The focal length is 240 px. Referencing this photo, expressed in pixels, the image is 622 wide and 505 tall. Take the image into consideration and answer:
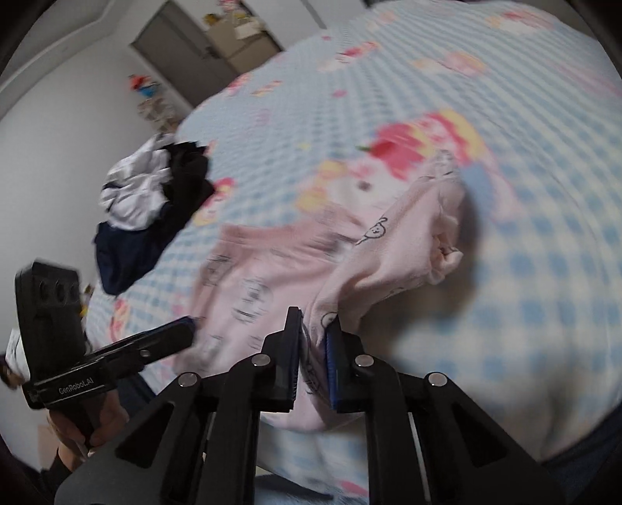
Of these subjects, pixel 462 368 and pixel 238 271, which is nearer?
pixel 462 368

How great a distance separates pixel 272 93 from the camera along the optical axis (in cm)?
59.7

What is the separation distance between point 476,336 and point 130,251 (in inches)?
20.74

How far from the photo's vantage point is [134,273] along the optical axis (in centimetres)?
37.6

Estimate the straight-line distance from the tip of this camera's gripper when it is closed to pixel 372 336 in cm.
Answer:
4.6

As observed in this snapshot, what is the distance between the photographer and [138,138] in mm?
1711

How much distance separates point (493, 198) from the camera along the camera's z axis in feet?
0.454

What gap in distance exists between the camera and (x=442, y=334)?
122mm

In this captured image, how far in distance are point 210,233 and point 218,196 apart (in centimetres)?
9.4

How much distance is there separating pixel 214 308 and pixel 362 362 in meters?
0.193

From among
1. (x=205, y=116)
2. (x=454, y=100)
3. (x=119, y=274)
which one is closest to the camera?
(x=454, y=100)

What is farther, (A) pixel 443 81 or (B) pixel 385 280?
(A) pixel 443 81

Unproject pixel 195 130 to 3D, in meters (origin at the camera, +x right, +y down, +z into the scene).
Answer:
(-0.483, -0.529, 0.828)

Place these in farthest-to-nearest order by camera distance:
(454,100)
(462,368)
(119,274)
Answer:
(119,274)
(454,100)
(462,368)

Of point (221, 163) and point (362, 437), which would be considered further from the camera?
point (221, 163)

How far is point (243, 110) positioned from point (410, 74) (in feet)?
1.797

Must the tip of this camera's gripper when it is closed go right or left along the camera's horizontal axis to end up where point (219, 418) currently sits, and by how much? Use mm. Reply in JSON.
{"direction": "left", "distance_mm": 25}

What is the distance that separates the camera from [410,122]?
233 millimetres

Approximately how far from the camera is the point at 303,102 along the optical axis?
1.448 ft

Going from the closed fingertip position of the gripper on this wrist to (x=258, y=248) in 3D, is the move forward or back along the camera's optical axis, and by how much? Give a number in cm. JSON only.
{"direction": "forward", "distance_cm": 10.9}

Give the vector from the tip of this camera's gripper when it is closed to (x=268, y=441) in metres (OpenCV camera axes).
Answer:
(-0.033, 0.105, 0.010)

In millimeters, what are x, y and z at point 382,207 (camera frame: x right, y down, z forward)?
(61, -41, 191)

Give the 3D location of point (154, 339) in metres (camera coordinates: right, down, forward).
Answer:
(-0.111, 0.060, 0.137)

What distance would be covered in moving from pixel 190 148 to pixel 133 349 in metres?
0.593

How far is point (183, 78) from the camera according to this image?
1731 millimetres

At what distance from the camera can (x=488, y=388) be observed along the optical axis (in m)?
0.089

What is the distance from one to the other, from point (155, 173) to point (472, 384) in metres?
0.604
